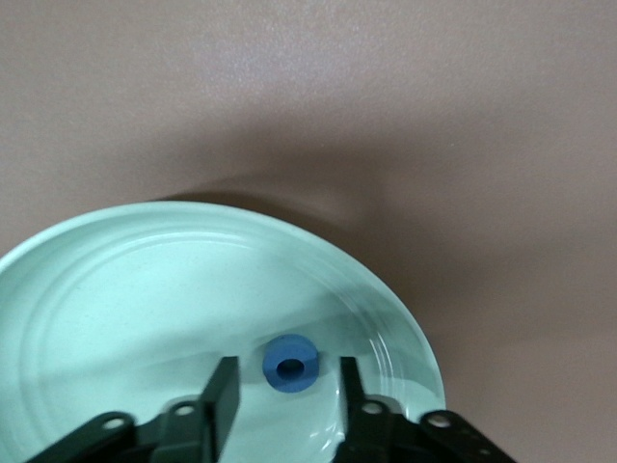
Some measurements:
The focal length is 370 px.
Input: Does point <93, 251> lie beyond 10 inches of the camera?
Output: No
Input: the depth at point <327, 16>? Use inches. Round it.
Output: ~5 inches
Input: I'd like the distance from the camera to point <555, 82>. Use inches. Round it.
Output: ~5 inches
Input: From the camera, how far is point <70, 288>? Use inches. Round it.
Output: ~6 inches
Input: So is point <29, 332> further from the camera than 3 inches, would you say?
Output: Yes
